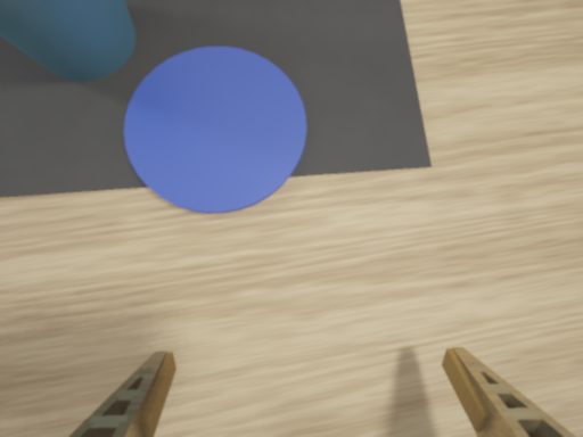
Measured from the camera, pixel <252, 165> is six inches away.
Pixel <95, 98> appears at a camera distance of seven inches.
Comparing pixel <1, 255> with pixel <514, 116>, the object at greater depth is pixel <514, 116>.
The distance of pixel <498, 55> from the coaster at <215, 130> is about seven inches.
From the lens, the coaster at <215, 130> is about six inches away.
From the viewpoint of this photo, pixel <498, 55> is seven inches away.
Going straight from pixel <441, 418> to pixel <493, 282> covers three inches.
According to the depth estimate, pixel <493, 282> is six inches from the camera.
